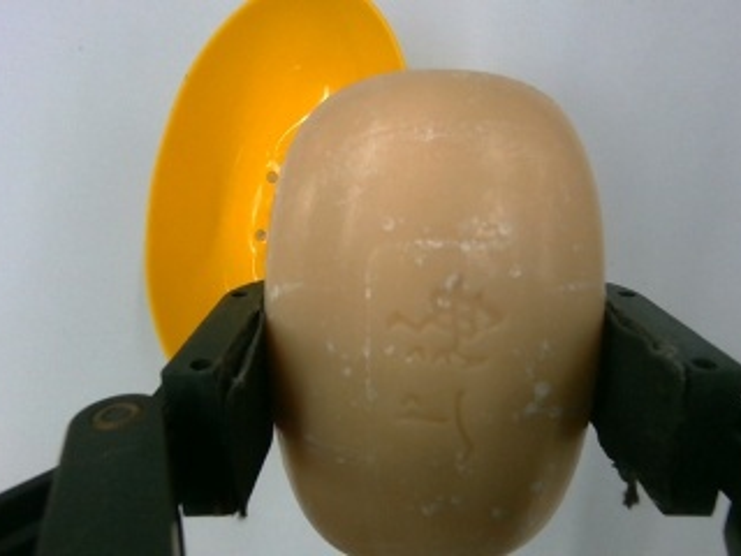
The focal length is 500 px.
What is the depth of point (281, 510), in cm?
20.0
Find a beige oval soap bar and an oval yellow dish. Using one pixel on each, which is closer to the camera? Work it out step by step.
Beige oval soap bar: pixel (436, 286), depth ≈ 7.1 cm
Oval yellow dish: pixel (292, 49), depth ≈ 15.6 cm
Compare the depths: 7.1 < 15.6
Closer to the camera: beige oval soap bar
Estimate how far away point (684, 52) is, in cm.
17.9
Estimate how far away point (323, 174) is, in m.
0.076
